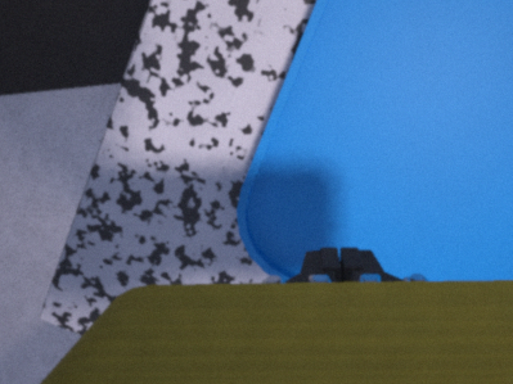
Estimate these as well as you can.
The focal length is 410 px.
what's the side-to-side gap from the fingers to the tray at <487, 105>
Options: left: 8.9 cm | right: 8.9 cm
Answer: right: 8.9 cm
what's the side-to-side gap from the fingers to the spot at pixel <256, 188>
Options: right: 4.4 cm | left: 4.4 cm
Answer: left: 4.4 cm
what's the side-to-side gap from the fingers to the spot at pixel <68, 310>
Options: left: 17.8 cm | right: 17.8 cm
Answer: left: 17.8 cm
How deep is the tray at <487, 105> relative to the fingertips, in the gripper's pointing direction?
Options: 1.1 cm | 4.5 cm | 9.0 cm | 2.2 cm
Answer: 9.0 cm
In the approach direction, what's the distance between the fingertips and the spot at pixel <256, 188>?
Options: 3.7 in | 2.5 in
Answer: 3.7 in
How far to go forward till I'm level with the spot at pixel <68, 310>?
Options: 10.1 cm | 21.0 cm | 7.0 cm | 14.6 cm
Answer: 10.1 cm
